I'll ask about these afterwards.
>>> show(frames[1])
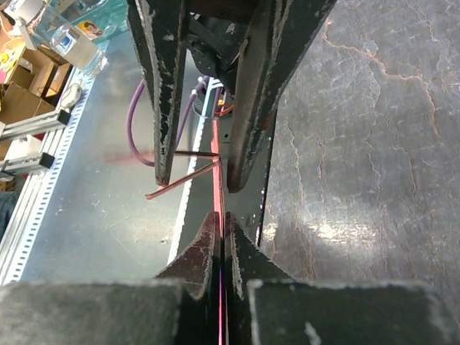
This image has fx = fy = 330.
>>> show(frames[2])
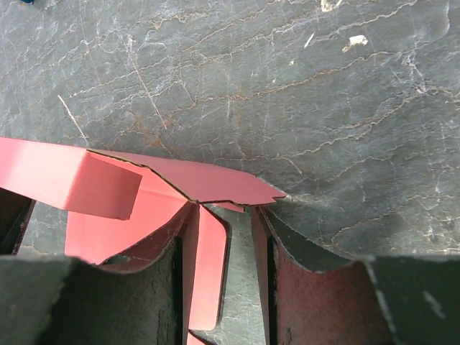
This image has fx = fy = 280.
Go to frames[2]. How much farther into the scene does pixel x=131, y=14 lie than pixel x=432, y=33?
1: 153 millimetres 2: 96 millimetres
2
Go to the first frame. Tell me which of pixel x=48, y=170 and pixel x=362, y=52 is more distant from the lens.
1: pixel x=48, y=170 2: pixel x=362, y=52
1
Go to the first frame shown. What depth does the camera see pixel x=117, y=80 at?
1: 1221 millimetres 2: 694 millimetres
2
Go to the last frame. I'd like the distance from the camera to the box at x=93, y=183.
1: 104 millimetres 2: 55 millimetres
1
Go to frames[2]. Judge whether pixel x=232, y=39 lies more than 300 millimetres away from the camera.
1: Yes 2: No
2
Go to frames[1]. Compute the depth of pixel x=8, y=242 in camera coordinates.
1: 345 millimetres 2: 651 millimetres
2
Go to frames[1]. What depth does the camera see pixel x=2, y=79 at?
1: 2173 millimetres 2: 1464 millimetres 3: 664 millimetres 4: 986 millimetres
1
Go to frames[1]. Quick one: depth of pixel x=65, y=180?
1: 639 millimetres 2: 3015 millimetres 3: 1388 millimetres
1
